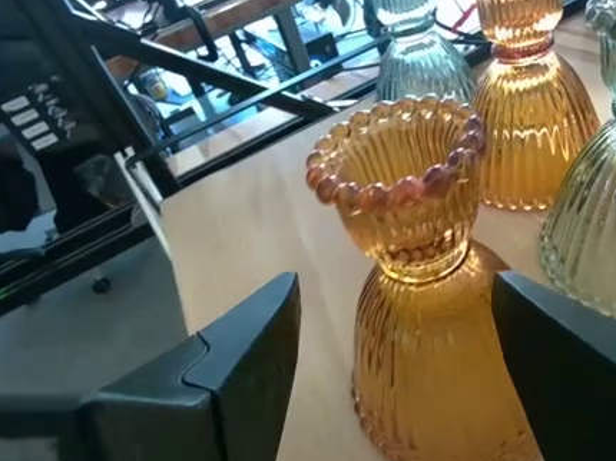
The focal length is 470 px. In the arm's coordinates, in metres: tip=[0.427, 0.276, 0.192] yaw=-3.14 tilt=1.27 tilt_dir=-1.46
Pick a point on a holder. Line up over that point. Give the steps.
Holder: pixel (394, 327)
Spot straight below the gripper: (407, 297)
Offset right in the image ≈ -0.007 m
Offset up in the image ≈ 0.001 m
Image right, in the arm's axes = (cos(yaw), sin(yaw)) = (cos(-3.14), sin(-3.14)) = (-1.000, -0.002)
Image up, in the arm's axes = (-sin(yaw), cos(yaw)) = (0.002, -1.000)
Move = offset right · image right + offset up · image up = -0.007 · (-1.000, -0.002) + 0.001 · (0.002, -1.000) = (0.007, -0.001) m
New position = tip + move = (0.427, 0.276) + (0.007, -0.001) = (0.434, 0.275) m
Length of the move = √(0.007² + (-0.001)²) = 0.007 m
Lined up before the move (within 0.02 m)? 0.007 < 0.02, so yes
